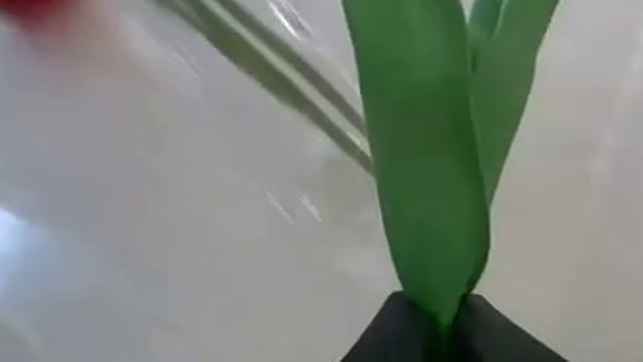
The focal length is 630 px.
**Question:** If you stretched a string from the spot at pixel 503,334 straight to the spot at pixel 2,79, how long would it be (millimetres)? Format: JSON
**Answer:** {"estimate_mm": 396}

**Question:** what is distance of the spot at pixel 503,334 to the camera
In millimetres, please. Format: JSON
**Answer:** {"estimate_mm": 84}

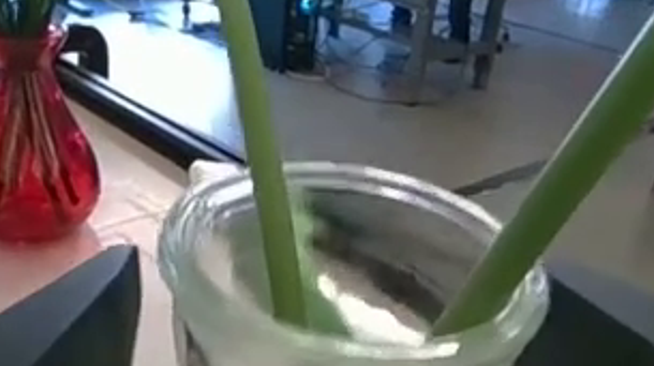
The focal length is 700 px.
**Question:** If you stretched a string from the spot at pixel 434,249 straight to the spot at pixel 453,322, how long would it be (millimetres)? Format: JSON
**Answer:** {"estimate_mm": 27}

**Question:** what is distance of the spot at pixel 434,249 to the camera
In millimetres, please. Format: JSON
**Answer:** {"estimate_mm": 118}

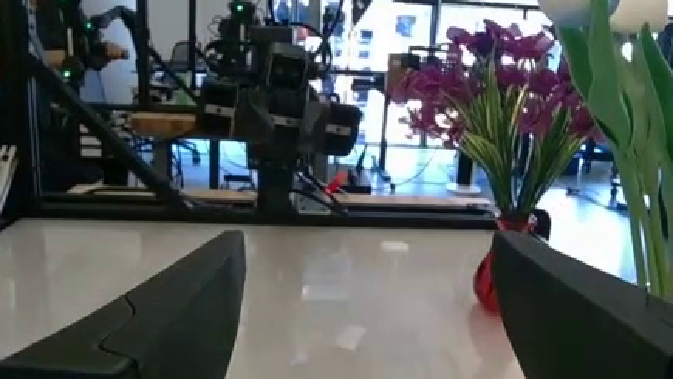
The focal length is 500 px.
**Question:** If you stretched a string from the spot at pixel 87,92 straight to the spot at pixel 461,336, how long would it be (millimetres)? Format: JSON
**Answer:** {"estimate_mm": 1743}

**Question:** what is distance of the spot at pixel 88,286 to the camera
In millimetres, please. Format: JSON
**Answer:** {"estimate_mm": 527}

